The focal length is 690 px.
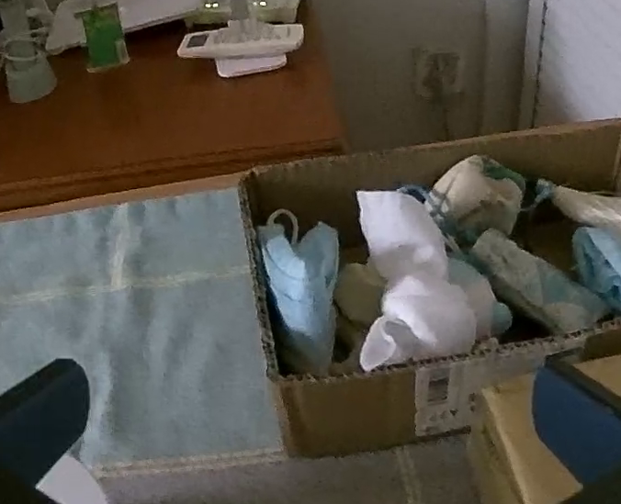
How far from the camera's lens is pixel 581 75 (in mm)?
817

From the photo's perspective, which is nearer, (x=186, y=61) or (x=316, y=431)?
(x=316, y=431)

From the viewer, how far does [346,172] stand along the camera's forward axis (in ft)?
1.194

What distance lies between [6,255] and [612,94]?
2.205 feet

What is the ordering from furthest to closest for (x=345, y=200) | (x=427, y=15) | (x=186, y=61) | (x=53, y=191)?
1. (x=427, y=15)
2. (x=186, y=61)
3. (x=53, y=191)
4. (x=345, y=200)

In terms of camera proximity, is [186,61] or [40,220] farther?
[186,61]

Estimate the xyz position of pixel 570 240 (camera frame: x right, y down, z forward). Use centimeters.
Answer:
(15.3, -0.5, 38.6)

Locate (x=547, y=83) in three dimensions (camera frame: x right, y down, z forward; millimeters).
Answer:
(344, -242, 934)

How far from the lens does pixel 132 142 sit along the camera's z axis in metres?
0.627

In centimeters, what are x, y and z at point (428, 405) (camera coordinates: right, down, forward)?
(5.0, 6.6, 28.7)

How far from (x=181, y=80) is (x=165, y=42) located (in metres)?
0.104

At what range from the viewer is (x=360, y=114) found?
42.04 inches

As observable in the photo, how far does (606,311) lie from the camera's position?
1.076 ft

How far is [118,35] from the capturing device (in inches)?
28.43

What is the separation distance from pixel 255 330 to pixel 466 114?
31.96 inches

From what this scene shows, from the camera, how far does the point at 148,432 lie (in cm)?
32.8

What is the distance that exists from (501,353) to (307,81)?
47.9 cm

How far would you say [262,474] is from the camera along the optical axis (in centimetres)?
30.9

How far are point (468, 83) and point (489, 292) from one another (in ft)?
2.604

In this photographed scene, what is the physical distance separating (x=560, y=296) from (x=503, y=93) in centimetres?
79.7

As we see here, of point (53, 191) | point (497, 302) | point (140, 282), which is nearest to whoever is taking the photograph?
point (497, 302)

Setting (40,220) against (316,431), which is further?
(40,220)

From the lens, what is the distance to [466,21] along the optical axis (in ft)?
3.216
